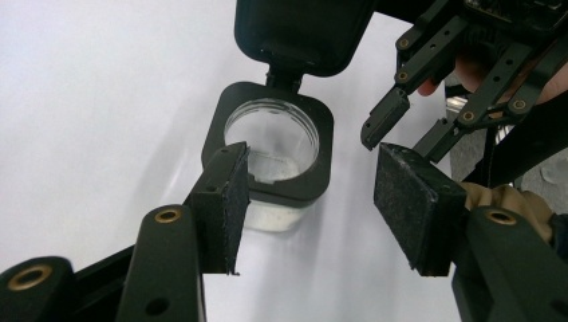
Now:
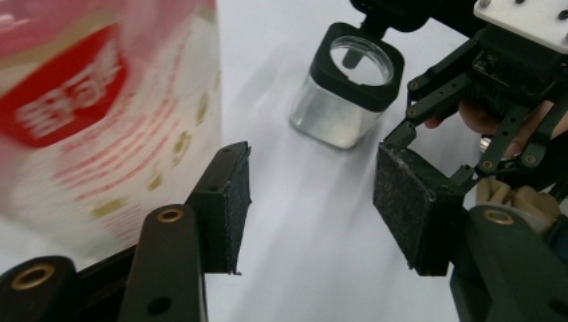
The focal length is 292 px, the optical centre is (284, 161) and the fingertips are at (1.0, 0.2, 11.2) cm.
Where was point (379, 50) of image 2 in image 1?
[297, 109]
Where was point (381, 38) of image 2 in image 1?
[297, 90]
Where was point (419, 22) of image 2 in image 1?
[347, 56]
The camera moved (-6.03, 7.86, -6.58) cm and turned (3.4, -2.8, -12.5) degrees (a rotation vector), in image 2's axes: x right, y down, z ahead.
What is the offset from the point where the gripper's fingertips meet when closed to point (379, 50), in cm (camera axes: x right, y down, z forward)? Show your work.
Same point in image 1: (297, 109)
Lens distortion: small
Corrected for the turn = (297, 109) rotated by (-3.4, 2.8, 12.5) degrees = (320, 132)
Parallax in y = 132 - 50 = 82 px
Pixels from centre = 132 - 161 = -29 px
Depth = (focal length * move down - pixels from centre * move ahead) / parallax = (292 * 7.86 - (-29) * (-6.58)) / 82 = (2295.12 - 190.82) / 82 = 2104.3 / 82 = 25.7 cm
Right of the camera = (x - centre x) * depth / focal length = (379 - 284) * 25.7 / 292 = 8.4 cm
Down from the camera = (y - centre y) * depth / focal length = (50 - 161) * 25.7 / 292 = -9.8 cm
Offset = (right, down, depth) - fingertips = (8.4, -9.8, 25.7) - (1.0, 0.2, 11.2) = (7.4, -10.0, 14.5) cm
If I closed now, would that point be between the fingertips? no
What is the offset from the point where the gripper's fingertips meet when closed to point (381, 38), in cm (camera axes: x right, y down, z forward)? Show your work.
Same point in image 1: (297, 90)
Lens distortion: small
Corrected for the turn = (297, 90) rotated by (-3.4, 2.8, 12.5) degrees = (324, 114)
Parallax in y = 114 - 38 = 76 px
Pixels from centre = 114 - 161 = -47 px
Depth = (focal length * move down - pixels from centre * move ahead) / parallax = (292 * 7.86 - (-47) * (-6.58)) / 76 = (2295.12 - 309.26) / 76 = 1985.86 / 76 = 26.1 cm
Right of the camera = (x - centre x) * depth / focal length = (381 - 284) * 26.1 / 292 = 8.7 cm
Down from the camera = (y - centre y) * depth / focal length = (38 - 161) * 26.1 / 292 = -11.0 cm
Offset = (right, down, depth) - fingertips = (8.7, -11.0, 26.1) - (1.0, 0.2, 11.2) = (7.7, -11.2, 14.9) cm
If I closed now, would that point be between the fingertips? no
